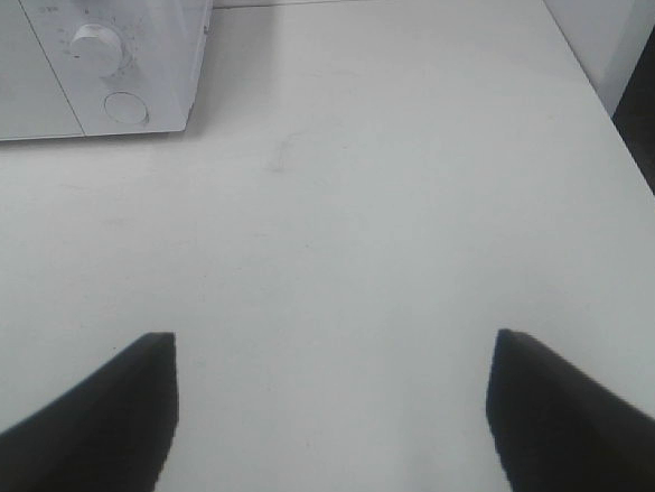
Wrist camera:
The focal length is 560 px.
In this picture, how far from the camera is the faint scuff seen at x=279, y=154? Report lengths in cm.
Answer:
about 52.1 cm
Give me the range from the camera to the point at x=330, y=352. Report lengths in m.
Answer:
about 0.390 m
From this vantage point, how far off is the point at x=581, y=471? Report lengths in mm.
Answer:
about 84 mm
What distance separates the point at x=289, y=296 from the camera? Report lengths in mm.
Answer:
about 420 mm
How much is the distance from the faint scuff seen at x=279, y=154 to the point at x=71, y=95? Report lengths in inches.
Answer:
about 7.3 in
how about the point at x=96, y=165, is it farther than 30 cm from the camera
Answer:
yes
